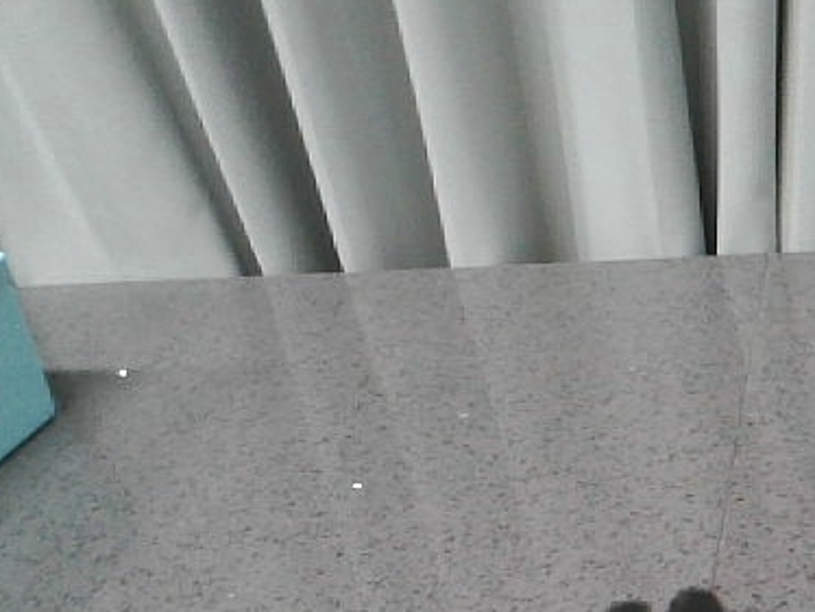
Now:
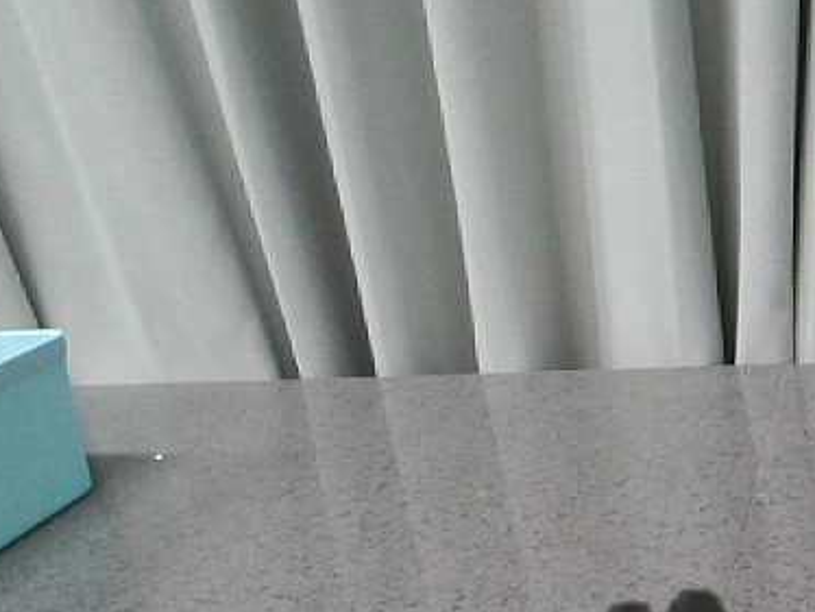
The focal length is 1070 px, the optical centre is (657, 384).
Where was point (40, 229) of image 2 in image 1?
out of view
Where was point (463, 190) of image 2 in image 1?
[421, 73]
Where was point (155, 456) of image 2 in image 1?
[119, 371]
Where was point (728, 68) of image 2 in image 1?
out of view
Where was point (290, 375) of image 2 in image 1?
[252, 271]
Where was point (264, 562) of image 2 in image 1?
[245, 499]
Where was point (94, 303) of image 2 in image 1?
[35, 199]
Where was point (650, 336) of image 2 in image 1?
[628, 226]
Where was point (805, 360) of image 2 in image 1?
[790, 248]
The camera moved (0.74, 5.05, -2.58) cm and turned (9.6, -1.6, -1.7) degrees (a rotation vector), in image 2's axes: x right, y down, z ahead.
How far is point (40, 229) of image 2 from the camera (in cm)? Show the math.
Same point in image 1: out of view, so can't triangulate
Depth by eye ≈ 85.6 cm
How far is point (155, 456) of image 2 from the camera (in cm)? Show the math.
Same point in image 1: (119, 371)
Lens distortion: small
Without the rotation = (119, 371) rotated by (-9.6, 1.6, 1.7) degrees = (148, 535)
Shift in y = 535 - 456 = 79 px
Pixels from centre = 535 - 384 = 151 px
Depth = (focal length * move down - pixels from centre * move ahead) / shift = (1070 * 5.05 - 151 * (-2.58)) / 79 = (5403.5 - (-389.58)) / 79 = 5793.08 / 79 = 73.3 cm
